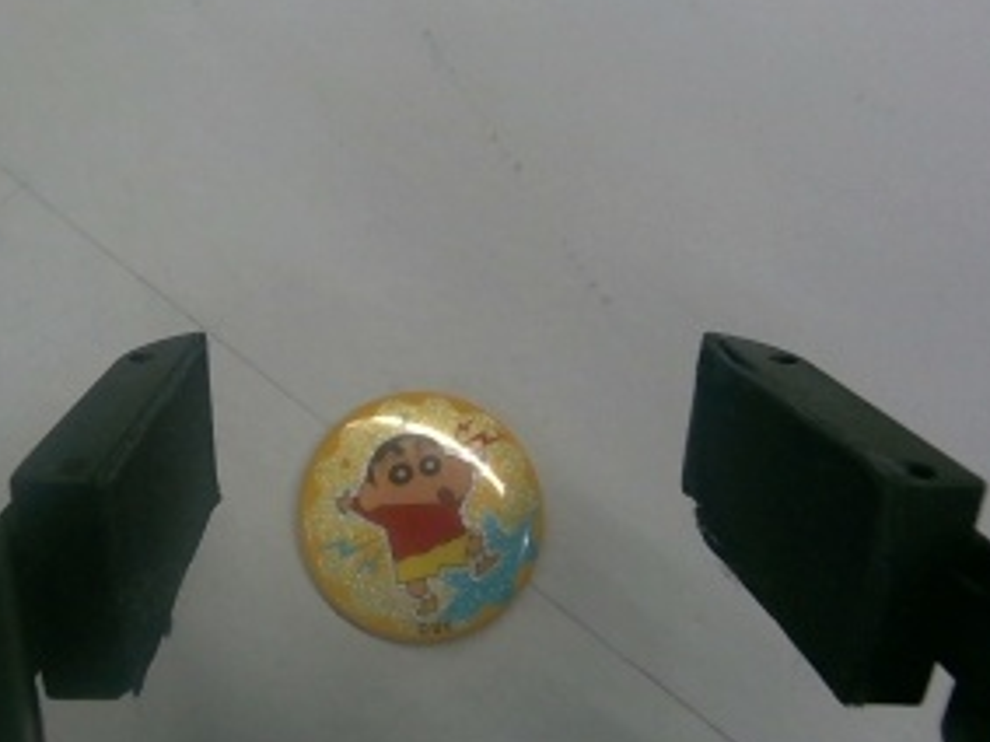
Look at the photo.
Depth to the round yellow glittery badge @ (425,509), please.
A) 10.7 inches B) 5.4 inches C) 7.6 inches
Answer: B) 5.4 inches
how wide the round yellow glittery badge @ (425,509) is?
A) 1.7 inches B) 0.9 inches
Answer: A) 1.7 inches
